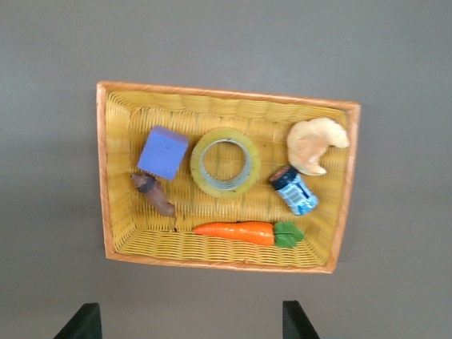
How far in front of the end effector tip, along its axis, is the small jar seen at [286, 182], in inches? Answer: approx. 13.8in
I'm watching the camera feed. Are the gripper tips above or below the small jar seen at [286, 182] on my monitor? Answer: below
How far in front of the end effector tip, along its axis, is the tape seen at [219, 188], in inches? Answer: approx. 13.9in
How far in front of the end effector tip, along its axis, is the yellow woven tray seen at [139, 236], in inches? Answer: approx. 15.1in
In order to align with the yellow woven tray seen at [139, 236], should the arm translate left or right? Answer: left
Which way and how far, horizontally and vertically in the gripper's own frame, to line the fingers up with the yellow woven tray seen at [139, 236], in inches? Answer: left by 4.6in; down by 2.4in
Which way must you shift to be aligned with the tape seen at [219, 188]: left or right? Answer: right
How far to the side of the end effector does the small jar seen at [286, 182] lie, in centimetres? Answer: right by 13.5cm
